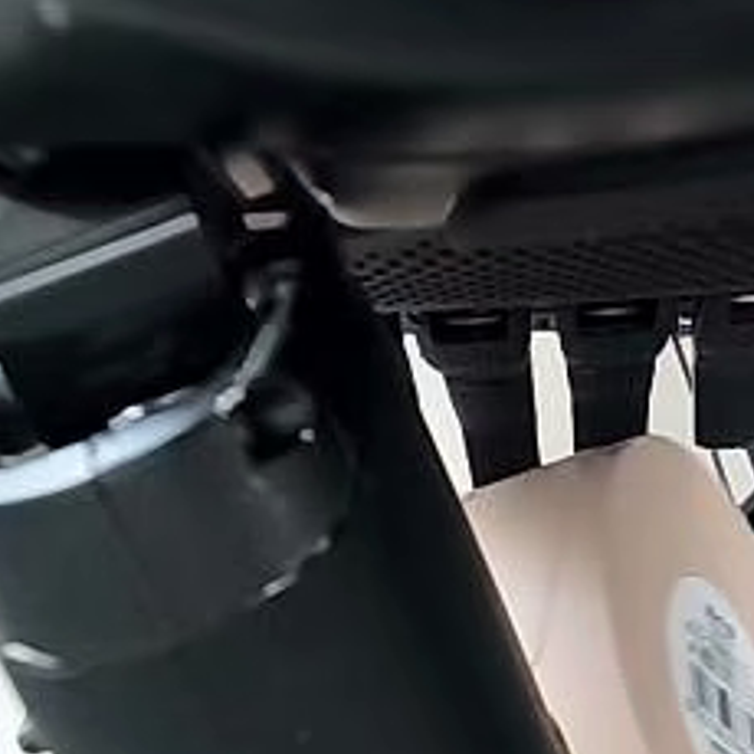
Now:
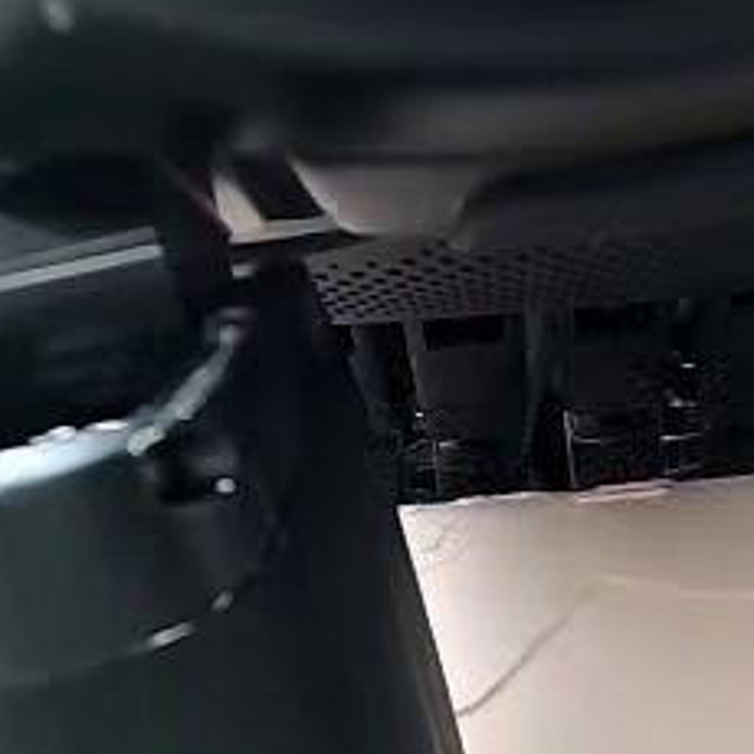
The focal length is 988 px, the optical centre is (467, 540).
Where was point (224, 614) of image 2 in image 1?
on the gripper
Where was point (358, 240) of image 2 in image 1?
on the gripper
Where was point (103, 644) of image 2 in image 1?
on the gripper
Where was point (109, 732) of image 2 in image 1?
on the gripper
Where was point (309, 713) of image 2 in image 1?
on the gripper
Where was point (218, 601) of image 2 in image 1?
on the gripper
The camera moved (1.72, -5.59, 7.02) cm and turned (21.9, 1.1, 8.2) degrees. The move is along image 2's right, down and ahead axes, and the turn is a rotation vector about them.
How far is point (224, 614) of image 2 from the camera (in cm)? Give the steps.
Match in image 1: it moves with the camera, so can't triangulate
Depth ≈ 6.4 cm
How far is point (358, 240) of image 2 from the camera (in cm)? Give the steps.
Match in image 1: it moves with the camera, so can't triangulate
Depth ≈ 6.7 cm
